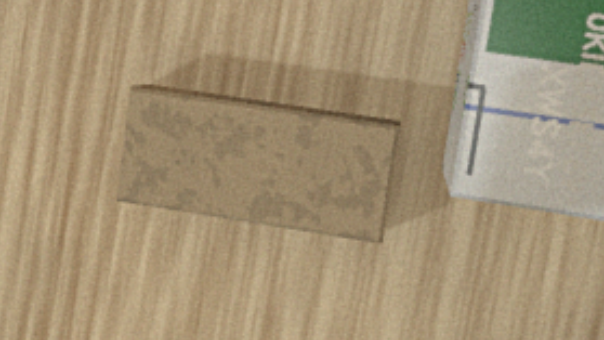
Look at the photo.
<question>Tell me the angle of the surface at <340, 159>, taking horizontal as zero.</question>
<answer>0 deg</answer>
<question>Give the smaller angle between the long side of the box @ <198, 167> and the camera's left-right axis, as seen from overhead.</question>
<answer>8 deg</answer>
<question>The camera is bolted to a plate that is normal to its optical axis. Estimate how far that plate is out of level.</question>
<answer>10 deg</answer>
